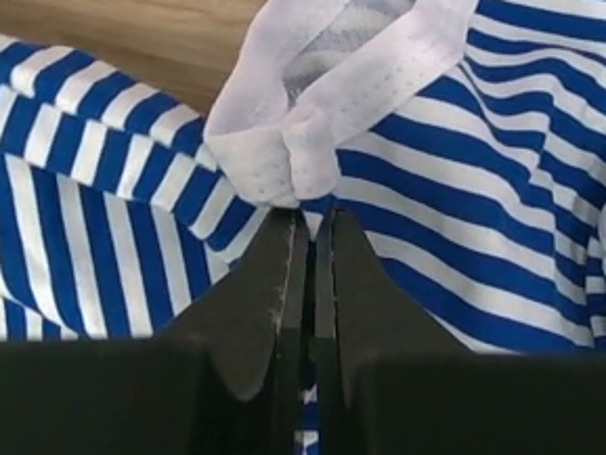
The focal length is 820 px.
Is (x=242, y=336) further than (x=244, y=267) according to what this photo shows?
No

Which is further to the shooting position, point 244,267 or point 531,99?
point 531,99

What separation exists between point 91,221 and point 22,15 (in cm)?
5.1

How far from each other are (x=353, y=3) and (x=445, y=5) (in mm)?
20

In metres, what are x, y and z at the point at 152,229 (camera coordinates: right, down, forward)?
(-0.034, 0.000, 0.186)

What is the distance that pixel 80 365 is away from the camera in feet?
0.116

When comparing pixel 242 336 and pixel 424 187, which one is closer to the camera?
pixel 242 336

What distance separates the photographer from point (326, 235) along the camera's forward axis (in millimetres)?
128

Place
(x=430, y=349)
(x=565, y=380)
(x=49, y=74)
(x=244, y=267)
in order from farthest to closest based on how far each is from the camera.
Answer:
(x=49, y=74) → (x=244, y=267) → (x=430, y=349) → (x=565, y=380)

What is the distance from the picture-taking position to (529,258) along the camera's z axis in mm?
176

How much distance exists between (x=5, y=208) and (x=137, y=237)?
0.031 metres

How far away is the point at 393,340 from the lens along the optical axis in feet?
0.284

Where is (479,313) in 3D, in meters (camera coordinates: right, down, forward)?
(0.037, 0.018, 0.176)

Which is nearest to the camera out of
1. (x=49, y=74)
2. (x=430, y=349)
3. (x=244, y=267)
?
(x=430, y=349)

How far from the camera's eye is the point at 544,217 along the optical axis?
0.583 feet

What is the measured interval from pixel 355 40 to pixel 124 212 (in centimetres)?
6.4

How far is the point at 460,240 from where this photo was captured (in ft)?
0.574

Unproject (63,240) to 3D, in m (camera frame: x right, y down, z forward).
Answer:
(-0.054, 0.002, 0.188)

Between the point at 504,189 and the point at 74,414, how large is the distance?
0.151 m

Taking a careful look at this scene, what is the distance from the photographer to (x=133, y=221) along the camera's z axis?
0.185 metres

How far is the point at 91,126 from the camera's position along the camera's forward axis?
17.3cm

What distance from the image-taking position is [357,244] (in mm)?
122

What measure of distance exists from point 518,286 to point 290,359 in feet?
0.335
